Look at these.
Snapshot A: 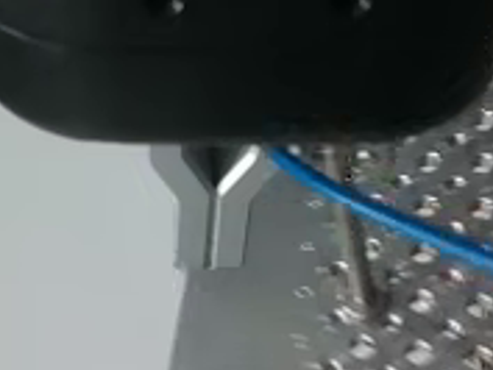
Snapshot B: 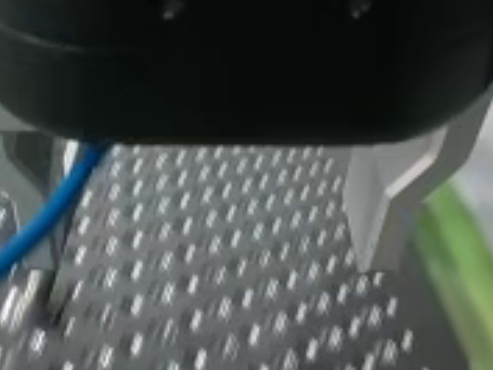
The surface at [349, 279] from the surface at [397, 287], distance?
About 2.1 cm

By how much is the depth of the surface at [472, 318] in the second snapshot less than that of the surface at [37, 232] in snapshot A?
7.0 cm

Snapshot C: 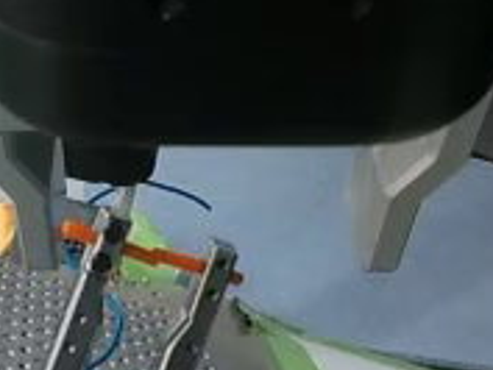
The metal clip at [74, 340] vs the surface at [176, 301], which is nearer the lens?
The metal clip at [74, 340]

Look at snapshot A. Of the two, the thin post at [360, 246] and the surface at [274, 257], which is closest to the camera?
The thin post at [360, 246]

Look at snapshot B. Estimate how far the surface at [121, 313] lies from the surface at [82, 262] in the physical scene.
About 2.6 cm

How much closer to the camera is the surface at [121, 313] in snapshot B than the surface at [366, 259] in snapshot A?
4.1 cm

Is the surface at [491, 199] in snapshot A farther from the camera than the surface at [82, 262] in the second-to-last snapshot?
Yes

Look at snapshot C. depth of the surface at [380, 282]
About 82.8 cm

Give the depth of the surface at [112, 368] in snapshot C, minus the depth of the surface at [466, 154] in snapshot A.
13.4 cm

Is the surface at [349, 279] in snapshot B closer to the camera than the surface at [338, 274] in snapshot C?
Yes

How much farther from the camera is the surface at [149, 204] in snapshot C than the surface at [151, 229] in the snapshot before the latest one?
52.3 cm

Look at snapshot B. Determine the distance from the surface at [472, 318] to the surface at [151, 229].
About 13.0 cm

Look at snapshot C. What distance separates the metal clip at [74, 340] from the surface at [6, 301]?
About 36.2 cm

